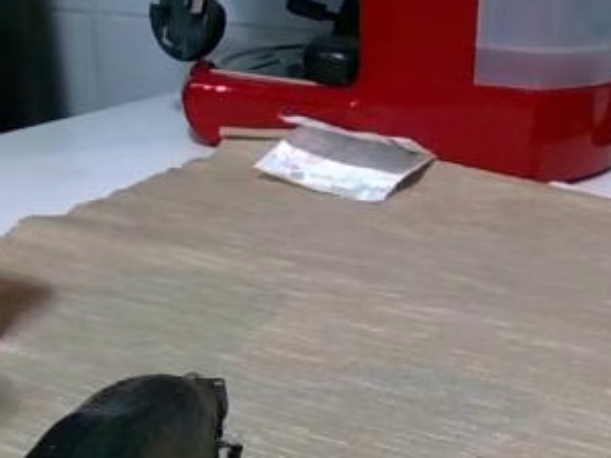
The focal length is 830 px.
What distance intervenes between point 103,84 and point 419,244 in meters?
0.530

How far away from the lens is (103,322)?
27.5 centimetres

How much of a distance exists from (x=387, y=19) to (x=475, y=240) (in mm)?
151

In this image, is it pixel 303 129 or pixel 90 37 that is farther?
pixel 90 37

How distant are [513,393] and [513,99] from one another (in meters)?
0.236

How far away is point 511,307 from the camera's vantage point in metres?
0.285

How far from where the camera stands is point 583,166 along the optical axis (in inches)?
17.87

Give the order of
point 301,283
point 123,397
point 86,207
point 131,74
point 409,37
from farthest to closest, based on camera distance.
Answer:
point 131,74
point 409,37
point 86,207
point 301,283
point 123,397

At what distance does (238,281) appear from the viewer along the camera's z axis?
1.008 feet

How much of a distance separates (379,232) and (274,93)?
0.153 m

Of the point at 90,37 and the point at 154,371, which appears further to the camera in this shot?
the point at 90,37

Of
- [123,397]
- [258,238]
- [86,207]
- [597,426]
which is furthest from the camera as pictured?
[86,207]

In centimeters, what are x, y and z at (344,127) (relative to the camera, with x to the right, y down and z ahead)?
(2.2, -5.5, 46.8)

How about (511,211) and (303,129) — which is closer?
(511,211)

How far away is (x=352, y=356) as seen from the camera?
0.250 metres

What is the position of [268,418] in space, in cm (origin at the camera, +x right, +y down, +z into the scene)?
(-1.0, 4.9, 21.6)

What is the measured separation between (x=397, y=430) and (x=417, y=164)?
0.238m

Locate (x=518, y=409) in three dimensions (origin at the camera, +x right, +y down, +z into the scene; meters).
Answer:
(0.058, 0.050, 0.218)

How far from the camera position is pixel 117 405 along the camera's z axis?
0.273 ft

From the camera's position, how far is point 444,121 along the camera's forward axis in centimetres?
44.4

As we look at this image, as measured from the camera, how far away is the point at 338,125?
1.541 ft

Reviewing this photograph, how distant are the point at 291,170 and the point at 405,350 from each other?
194 mm

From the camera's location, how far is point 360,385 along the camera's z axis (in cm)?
23.2
